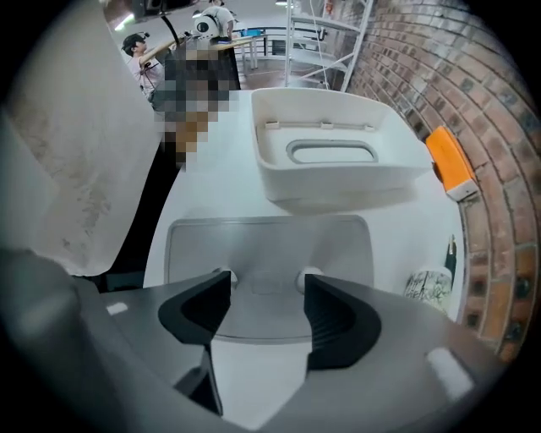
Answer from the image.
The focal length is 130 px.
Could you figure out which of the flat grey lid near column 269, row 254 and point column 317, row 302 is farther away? the flat grey lid near column 269, row 254
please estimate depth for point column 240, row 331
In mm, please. 125 millimeters
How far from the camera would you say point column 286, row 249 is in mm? 151 millimeters
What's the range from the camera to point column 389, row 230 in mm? 150 millimeters
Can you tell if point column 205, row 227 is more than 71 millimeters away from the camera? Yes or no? yes
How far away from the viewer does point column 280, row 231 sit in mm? 157 millimeters
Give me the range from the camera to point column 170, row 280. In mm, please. 142 millimeters
